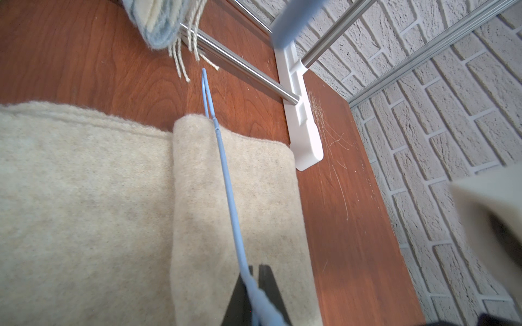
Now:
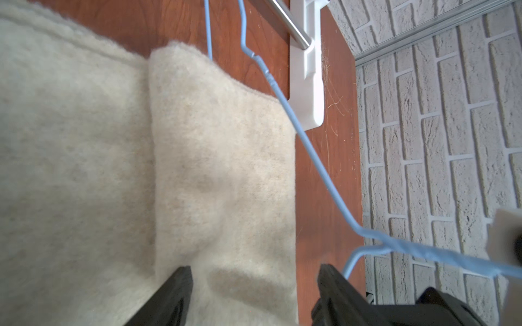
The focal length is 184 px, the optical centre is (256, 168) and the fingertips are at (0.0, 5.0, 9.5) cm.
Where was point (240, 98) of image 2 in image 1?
[237, 143]
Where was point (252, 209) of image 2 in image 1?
[257, 231]
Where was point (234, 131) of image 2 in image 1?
[234, 167]
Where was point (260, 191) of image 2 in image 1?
[263, 215]
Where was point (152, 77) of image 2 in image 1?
[174, 136]
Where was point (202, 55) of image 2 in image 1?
[208, 118]
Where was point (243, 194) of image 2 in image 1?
[247, 218]
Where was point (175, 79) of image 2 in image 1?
[188, 133]
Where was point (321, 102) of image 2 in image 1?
[318, 140]
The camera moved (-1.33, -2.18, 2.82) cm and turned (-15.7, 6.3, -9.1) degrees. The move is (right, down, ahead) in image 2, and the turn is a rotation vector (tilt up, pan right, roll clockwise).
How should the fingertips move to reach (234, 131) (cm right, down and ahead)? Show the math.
In image 1: (234, 167)
Lens distortion: small, but non-square pixels can throw off triangulation
Depth by eye: about 14.3 cm
Right of the camera: about -1.7 cm
Down from the camera: about -2.6 cm
From the fingertips = (right, down, depth) - fingertips = (-1.7, -2.6, 14.3) - (0.0, 5.0, 9.5) = (-1.7, -7.6, 4.8) cm
Would closing now pinch that exact spot? no
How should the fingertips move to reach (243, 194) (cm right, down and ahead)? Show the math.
In image 1: (247, 218)
Lens distortion: small, but non-square pixels can throw off triangulation
Depth by eye: about 15.0 cm
Right of the camera = (x - centre x) * depth / focal length = (243 - 256) * 15.0 / 184 = -1.1 cm
Down from the camera = (y - centre y) * depth / focal length = (194 - 168) * 15.0 / 184 = 2.1 cm
From the fingertips = (right, down, depth) - fingertips = (-1.1, 2.1, 15.0) - (0.0, 5.0, 9.5) = (-1.1, -2.9, 5.5) cm
Would closing now pinch that exact spot? no
